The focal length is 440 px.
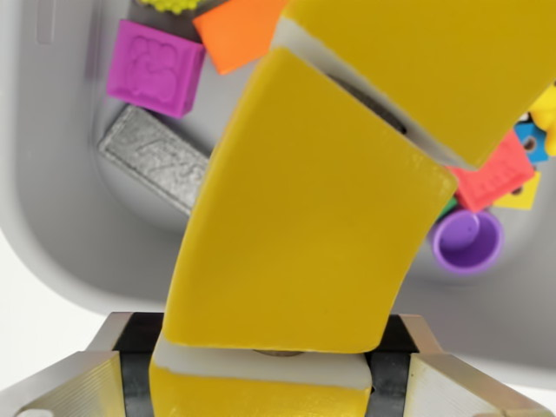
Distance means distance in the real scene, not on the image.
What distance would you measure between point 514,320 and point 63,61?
399 millimetres

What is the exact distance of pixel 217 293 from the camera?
78 mm

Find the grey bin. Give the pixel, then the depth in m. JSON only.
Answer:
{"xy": [61, 217], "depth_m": 0.314}

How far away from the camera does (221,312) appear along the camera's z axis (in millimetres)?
80

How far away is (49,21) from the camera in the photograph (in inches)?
10.96

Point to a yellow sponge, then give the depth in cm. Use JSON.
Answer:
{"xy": [300, 221], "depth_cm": 7.5}

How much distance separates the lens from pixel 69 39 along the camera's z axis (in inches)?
11.96

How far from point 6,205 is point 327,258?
0.871 feet

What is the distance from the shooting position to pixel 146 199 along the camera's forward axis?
0.377 m

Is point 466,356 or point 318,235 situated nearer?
point 318,235

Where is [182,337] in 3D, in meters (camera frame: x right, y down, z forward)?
(-0.019, 0.023, 0.081)

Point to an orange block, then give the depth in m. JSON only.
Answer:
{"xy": [236, 30], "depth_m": 0.336}

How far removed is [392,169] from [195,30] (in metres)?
0.324

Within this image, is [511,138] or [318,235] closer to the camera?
[318,235]

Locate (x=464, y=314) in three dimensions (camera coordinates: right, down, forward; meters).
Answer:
(0.152, 0.088, 0.375)

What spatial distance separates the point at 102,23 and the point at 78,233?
16.1cm

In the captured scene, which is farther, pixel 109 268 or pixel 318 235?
pixel 109 268

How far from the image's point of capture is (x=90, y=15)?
12.76 inches

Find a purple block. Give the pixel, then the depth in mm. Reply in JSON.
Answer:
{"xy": [155, 67], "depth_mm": 315}

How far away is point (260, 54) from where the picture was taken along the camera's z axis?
343 mm

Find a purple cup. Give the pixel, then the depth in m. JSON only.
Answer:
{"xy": [469, 241], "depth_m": 0.408}

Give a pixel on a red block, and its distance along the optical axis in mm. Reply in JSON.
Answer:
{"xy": [491, 178], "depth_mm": 345}

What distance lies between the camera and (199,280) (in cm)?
7.7
